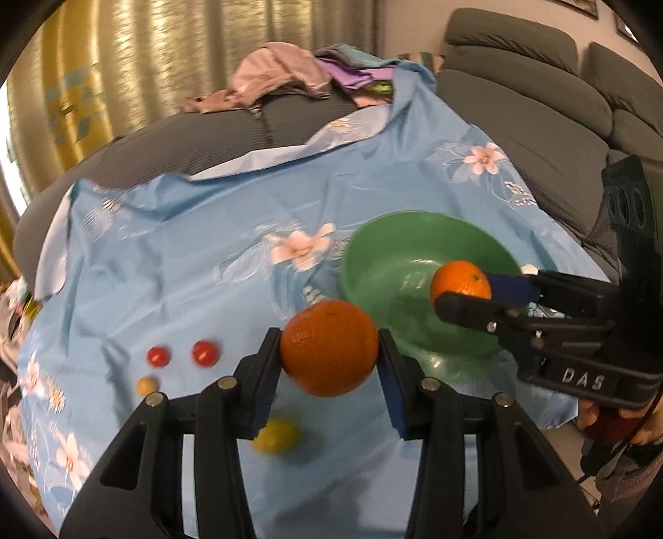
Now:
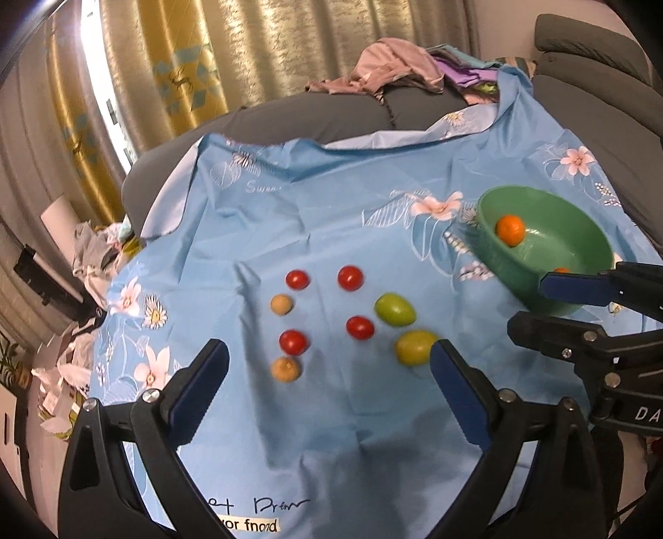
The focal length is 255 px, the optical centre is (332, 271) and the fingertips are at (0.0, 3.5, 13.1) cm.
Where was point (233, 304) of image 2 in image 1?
[106, 394]
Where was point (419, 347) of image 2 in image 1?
[272, 442]
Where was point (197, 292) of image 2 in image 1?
[79, 375]
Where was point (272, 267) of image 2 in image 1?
[137, 340]
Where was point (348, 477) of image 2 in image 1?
out of view
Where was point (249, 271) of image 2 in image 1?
[117, 349]
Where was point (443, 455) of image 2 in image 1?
out of view
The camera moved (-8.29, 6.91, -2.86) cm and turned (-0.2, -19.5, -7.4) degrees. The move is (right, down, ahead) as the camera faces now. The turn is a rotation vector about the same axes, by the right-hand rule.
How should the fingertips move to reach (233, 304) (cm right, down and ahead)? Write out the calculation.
Match in image 1: (106, 394)
Lens distortion: too large to triangulate
Estimated depth: about 28.8 cm
Right of the camera: about -11.9 cm
Down from the camera: about 4.1 cm
From the fingertips = (right, down, depth) - fingertips = (-11.9, 4.1, 28.8) - (0.0, 3.5, 13.1) = (-11.9, 0.6, 15.7) cm
Is that point where the fingertips would close? no
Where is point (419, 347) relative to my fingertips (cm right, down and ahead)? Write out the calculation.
Match in image 1: (272, 442)
Lens distortion: too large to triangulate
Estimated depth: about 21.3 cm
Right of the camera: about 7.8 cm
Down from the camera: about 6.9 cm
From the fingertips = (right, down, depth) - fingertips = (7.8, 6.9, 21.3) - (0.0, 3.5, 13.1) = (7.8, 3.4, 8.2) cm
Is that point where the fingertips would close? no
